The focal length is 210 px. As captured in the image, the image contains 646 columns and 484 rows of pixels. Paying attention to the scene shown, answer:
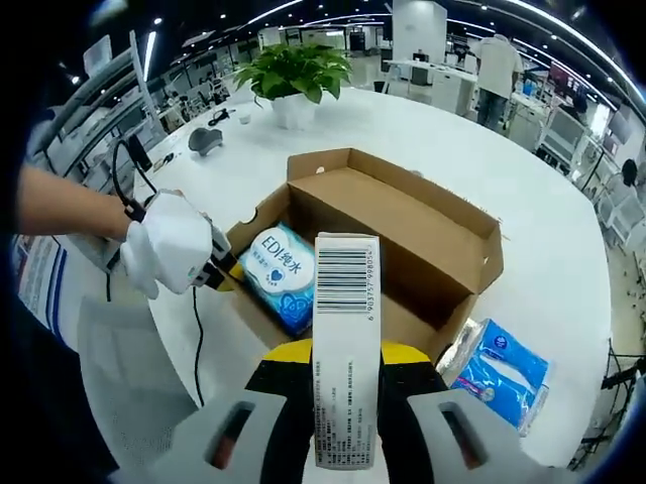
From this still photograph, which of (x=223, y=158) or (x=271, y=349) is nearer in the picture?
(x=271, y=349)

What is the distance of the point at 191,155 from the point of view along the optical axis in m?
0.64

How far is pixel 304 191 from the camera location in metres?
0.28

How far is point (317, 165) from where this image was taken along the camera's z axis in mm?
332

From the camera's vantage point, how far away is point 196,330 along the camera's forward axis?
10.41 inches

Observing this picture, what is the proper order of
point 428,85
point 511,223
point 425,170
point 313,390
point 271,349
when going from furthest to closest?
point 428,85 > point 425,170 > point 511,223 > point 271,349 > point 313,390

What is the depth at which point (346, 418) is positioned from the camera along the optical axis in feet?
0.23

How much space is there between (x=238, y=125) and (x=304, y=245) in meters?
0.80

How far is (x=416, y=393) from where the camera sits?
6.0cm

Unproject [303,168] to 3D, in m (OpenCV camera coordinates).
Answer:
(-0.055, -0.120, 0.311)

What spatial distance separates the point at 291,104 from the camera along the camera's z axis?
0.54m

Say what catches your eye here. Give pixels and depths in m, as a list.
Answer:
- wipes pack (283,274): 0.244 m
- barcode (343,303): 0.089 m
- potted plant (293,76): 0.449 m

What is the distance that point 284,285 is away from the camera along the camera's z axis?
237mm

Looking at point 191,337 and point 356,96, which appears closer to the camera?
point 191,337

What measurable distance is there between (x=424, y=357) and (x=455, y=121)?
0.89m

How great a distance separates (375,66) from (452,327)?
5.48 metres

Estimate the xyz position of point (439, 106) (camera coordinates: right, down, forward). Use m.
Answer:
(1.411, -1.973, 2.281)

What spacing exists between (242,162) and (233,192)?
0.13 m
